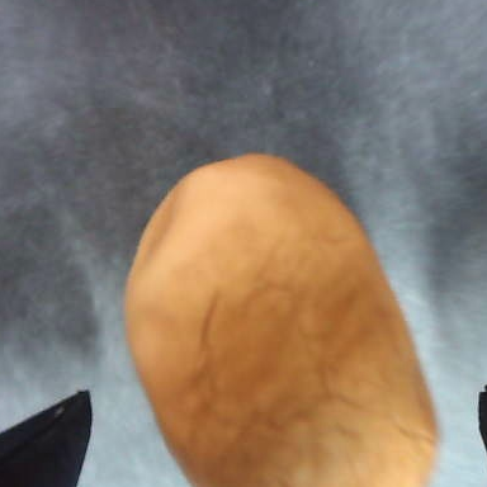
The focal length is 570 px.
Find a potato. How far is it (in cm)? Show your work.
Position in the image: (280, 368)
Edges: (157, 419), (404, 319)
Size in the image = sqrt((404 - 157)^2 + (419 - 319)^2) = 266 px
Actual size ≈ 5.5 cm
Depth = focal length * actual size / size in the image = 570 * 5.5 / 266 = 11.8 cm
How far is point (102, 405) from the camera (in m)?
0.160
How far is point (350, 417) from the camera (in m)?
0.112
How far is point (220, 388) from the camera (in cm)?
11.0
